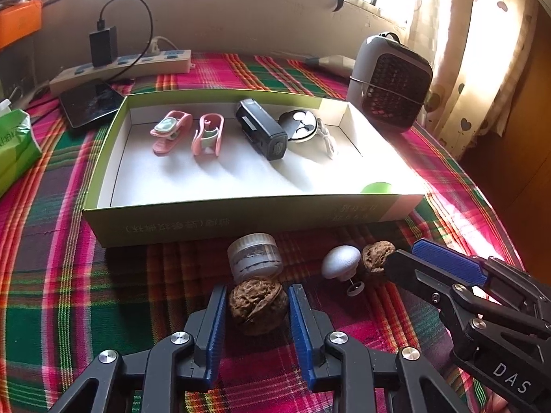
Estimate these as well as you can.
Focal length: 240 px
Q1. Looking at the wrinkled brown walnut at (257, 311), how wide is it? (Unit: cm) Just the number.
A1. 2.8

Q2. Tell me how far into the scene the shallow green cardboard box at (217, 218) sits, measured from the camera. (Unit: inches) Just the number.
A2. 5.2

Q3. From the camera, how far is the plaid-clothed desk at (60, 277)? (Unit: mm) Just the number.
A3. 113

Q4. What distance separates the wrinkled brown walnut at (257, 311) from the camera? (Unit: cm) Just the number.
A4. 10.4

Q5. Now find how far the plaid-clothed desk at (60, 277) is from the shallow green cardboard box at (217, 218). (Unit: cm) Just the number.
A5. 11.0

